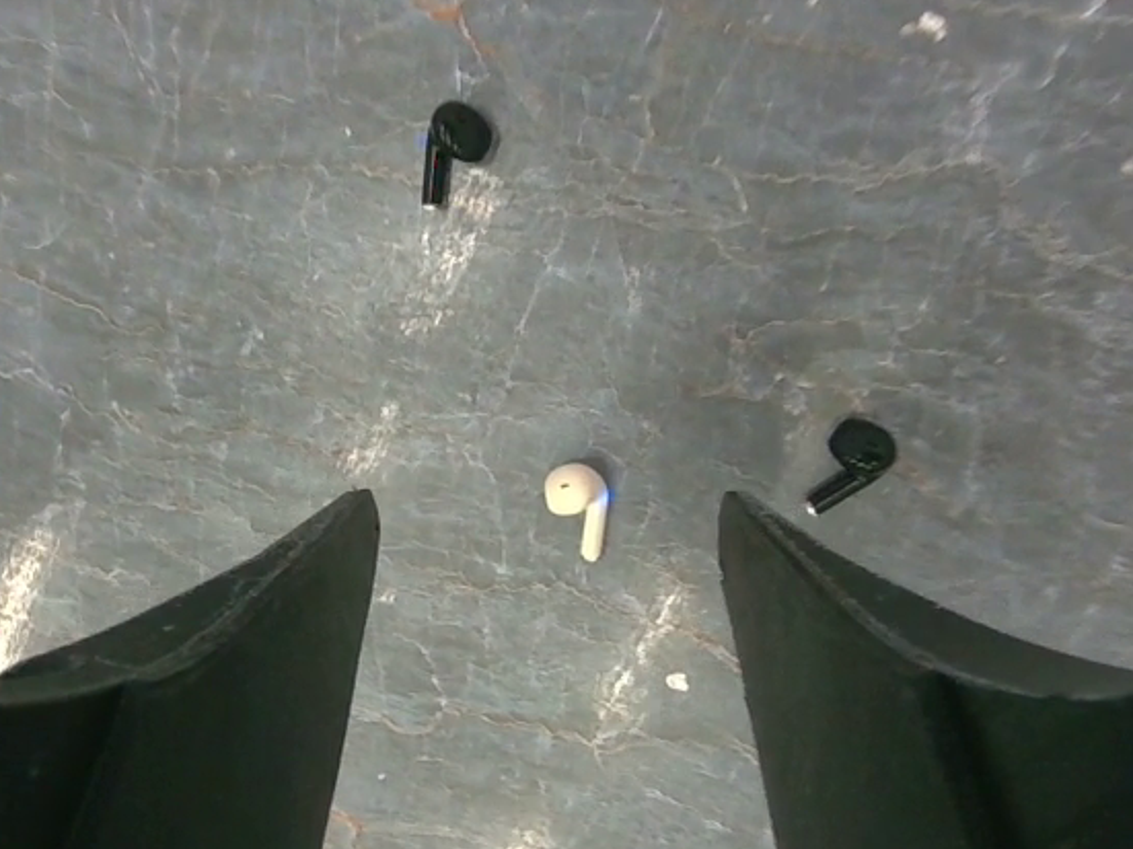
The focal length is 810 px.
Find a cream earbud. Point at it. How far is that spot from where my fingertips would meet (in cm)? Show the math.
Where the fingertips would meet: pixel (547, 512), depth ≈ 14.9 cm
Cream earbud: pixel (572, 490), depth ≈ 23.7 cm
Ahead = object depth - fingertip depth = 23.7 - 14.9 = 8.8 cm
Right of the fingertips ≈ 0.6 cm
Down from the fingertips ≈ 0.6 cm
Distance = √(ahead² + right² + down²) = √(8.8² + 0.6² + 0.6²) = 8.8 cm
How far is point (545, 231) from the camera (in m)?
0.24
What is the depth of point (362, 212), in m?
0.25
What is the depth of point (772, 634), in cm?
11.2
